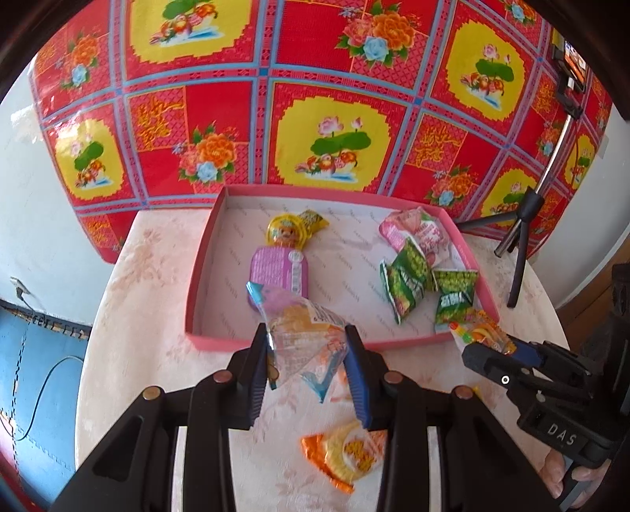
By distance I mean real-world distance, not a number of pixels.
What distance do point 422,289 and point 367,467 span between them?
15.2cm

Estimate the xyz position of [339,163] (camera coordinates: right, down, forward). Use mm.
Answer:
(36, -110, 235)

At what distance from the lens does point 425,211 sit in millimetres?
281

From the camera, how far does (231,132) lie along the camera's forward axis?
0.649 feet

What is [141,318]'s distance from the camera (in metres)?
0.168

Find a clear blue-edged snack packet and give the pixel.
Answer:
(303, 335)

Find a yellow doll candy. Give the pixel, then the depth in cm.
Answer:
(286, 232), 22.1 cm

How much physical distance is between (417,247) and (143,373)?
0.265m

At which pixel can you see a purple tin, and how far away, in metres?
(280,272), 0.194 metres

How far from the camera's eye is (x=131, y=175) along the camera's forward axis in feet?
0.691

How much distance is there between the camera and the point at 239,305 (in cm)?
19.2

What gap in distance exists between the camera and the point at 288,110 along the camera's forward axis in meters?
0.186

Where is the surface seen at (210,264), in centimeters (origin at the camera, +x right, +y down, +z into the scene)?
(-8.6, -0.4, 20.6)

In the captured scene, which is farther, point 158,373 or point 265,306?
point 158,373

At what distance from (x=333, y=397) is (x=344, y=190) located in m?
0.211

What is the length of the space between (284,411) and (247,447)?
0.125 ft

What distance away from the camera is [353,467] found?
4.28 inches

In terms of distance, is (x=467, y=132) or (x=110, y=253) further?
(x=110, y=253)

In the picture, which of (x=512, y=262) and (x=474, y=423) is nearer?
(x=474, y=423)

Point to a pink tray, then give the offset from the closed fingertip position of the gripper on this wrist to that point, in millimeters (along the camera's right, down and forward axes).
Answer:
(205,339), offset (-63, 10, 8)

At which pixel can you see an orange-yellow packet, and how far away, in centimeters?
(351, 453), 11.5 centimeters

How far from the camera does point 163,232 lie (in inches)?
9.03
